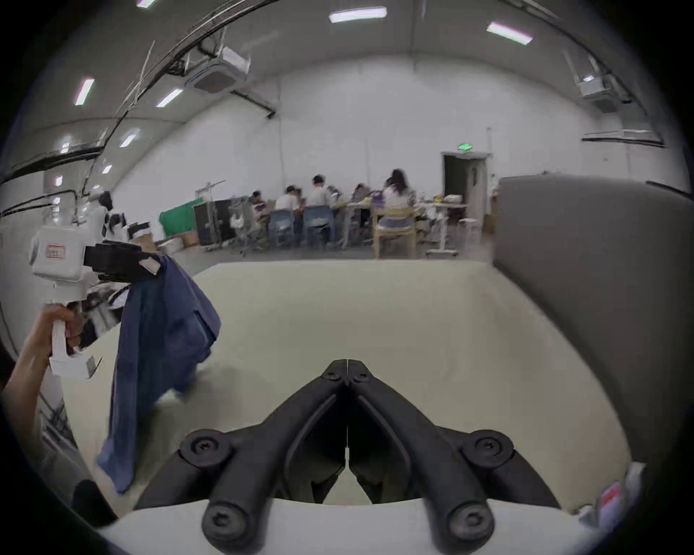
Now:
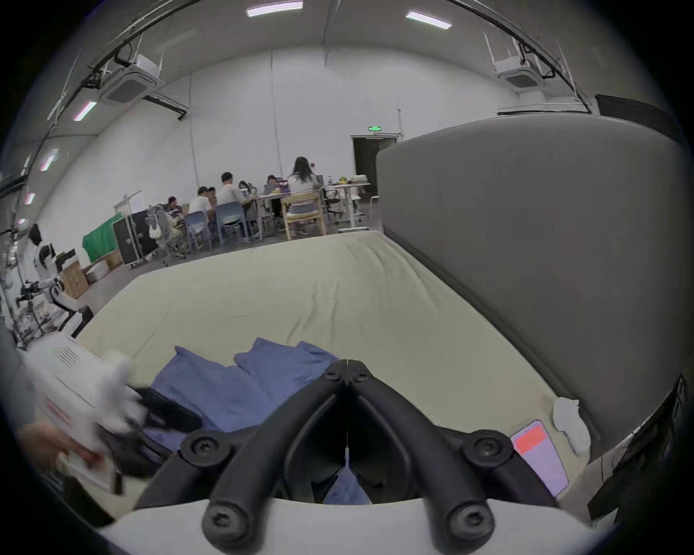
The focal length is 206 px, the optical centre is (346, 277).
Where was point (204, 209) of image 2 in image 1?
[291, 208]
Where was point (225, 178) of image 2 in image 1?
[317, 180]
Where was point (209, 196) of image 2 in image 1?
[297, 196]
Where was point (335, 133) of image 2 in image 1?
[427, 149]
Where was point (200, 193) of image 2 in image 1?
[287, 191]
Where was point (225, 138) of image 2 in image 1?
[315, 141]
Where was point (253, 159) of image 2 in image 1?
[342, 165]
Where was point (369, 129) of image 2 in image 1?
[460, 147]
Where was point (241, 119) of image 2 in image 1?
[331, 125]
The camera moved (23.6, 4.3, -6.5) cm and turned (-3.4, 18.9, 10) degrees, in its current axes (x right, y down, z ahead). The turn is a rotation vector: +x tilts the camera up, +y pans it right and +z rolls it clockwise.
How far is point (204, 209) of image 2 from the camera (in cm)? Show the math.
Same point in image 1: (291, 208)
Lens distortion: too large to triangulate
Depth ≈ 280.9 cm
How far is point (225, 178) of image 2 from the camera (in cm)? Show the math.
Same point in image 1: (317, 180)
Lens distortion: too large to triangulate
Depth ≈ 263.7 cm
